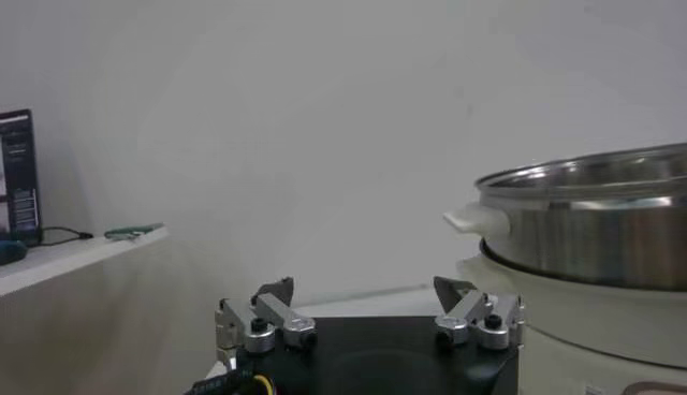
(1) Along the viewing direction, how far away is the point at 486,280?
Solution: 13.5 inches
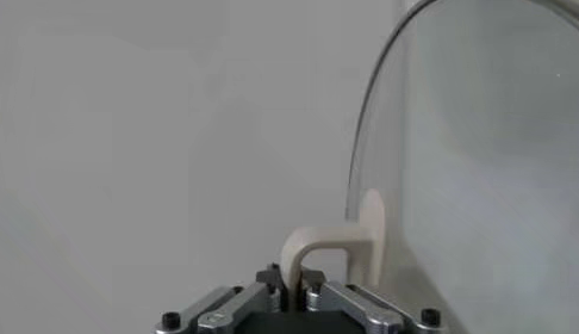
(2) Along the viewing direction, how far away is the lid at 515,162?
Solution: 12.0 inches
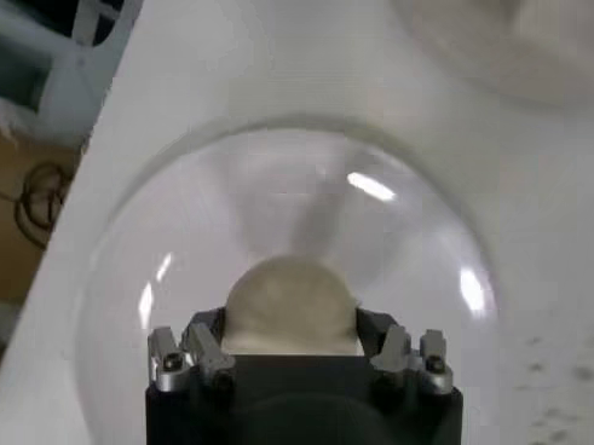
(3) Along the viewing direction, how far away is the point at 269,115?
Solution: 12.4 inches
